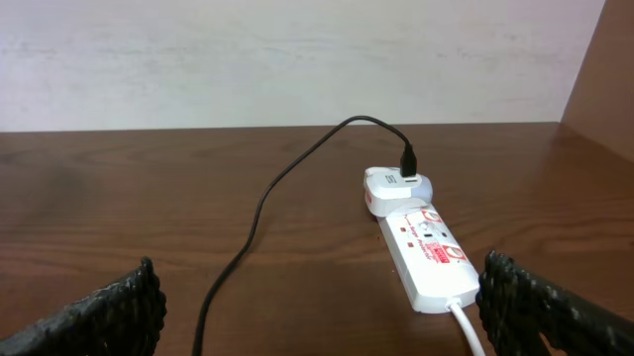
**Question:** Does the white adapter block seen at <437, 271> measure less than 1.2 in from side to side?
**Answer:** no

